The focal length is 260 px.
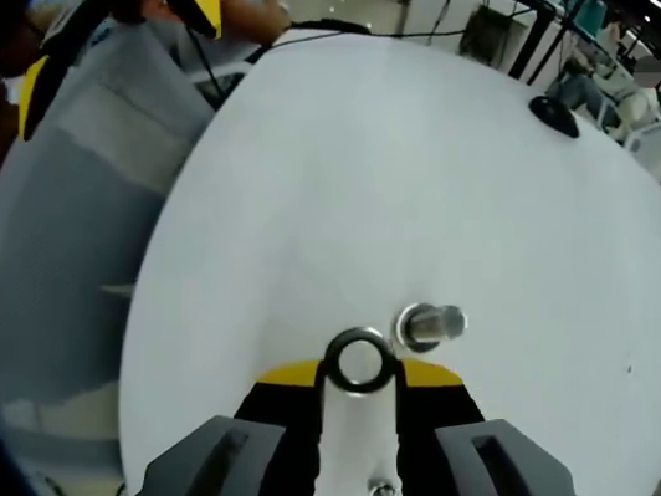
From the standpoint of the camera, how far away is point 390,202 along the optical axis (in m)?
0.217

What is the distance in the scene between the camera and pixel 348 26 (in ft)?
2.165

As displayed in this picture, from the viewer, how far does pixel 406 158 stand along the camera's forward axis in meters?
0.234

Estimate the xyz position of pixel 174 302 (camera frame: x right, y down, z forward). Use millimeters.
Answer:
(-131, 45, 190)

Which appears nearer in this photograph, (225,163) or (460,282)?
(460,282)

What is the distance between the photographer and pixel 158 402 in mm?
159

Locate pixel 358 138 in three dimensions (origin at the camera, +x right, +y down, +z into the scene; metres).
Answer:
(0.026, -0.107, 0.242)

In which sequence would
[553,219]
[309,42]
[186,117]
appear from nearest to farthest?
[553,219] < [186,117] < [309,42]

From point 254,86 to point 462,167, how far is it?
0.267 m

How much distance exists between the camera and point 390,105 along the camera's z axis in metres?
0.261

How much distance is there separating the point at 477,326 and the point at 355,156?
0.603ft

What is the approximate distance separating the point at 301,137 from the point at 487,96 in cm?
27.2

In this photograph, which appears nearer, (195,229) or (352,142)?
(195,229)

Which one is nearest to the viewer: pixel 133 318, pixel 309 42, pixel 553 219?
pixel 133 318

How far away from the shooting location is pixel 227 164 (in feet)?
0.772

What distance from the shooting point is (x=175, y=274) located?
198 millimetres

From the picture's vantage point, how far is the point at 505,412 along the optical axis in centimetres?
15.1

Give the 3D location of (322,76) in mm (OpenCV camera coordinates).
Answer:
(-14, -216, 282)

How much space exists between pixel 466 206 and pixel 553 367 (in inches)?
7.10

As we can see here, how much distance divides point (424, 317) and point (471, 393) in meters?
0.096

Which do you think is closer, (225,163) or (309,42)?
(225,163)

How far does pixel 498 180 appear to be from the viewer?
0.742 ft

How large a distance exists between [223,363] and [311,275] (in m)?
0.097
